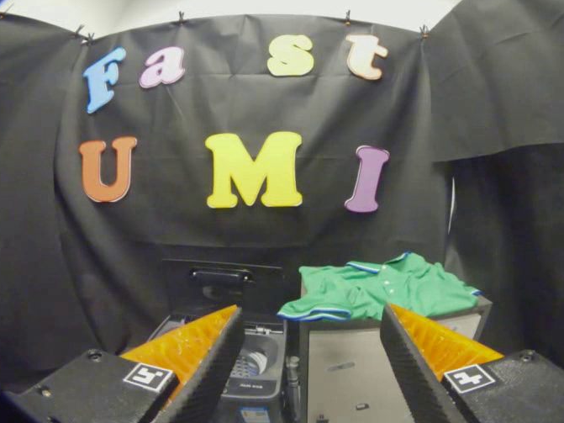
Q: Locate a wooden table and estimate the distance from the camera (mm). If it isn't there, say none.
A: none
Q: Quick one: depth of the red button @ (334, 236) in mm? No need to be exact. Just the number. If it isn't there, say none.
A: none
